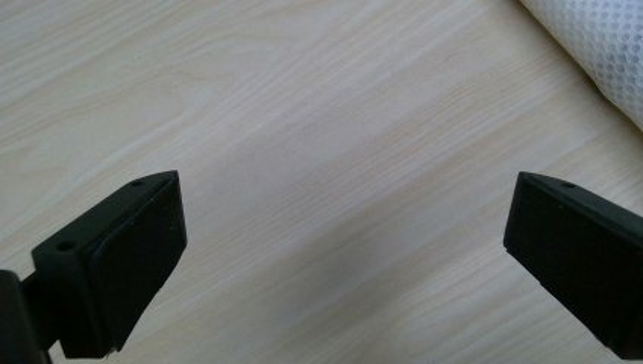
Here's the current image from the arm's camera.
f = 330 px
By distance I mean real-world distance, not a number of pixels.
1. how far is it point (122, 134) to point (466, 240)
19.0 centimetres
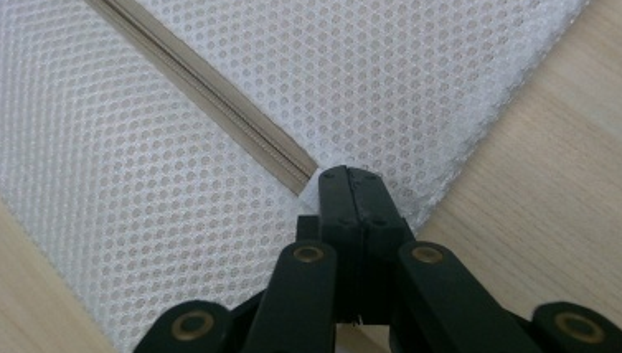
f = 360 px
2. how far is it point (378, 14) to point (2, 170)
14.9 centimetres
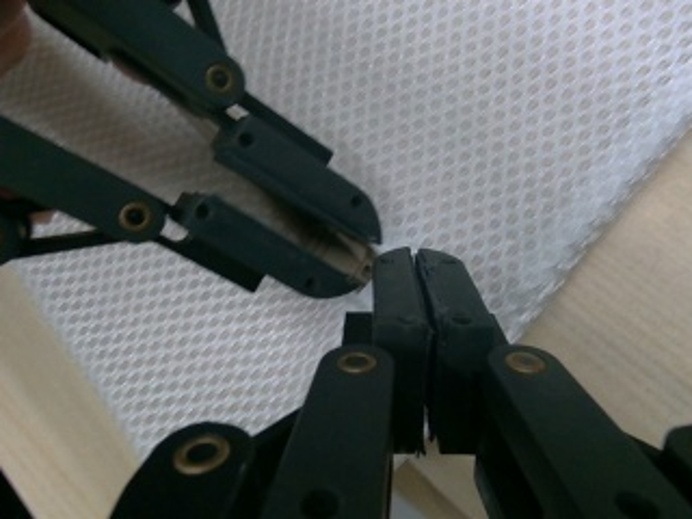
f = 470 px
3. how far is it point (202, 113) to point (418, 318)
6.1 centimetres
